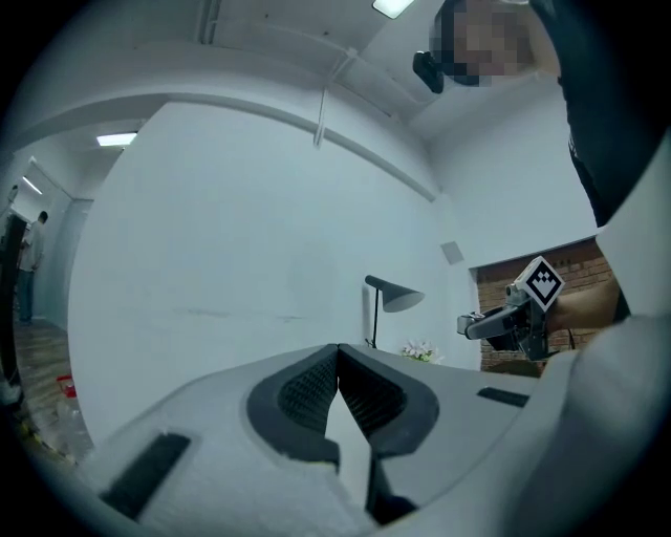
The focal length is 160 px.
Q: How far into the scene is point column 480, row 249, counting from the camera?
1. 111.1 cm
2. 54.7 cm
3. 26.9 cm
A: 1
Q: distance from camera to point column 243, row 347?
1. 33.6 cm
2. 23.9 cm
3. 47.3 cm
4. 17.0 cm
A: 3
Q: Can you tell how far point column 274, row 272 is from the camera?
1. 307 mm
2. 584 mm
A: 2
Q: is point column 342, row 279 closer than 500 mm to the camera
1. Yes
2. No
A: 2
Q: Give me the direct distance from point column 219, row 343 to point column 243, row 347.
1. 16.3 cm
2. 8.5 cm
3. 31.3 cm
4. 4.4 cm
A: 2
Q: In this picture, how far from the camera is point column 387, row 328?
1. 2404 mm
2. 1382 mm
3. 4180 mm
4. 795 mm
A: 4
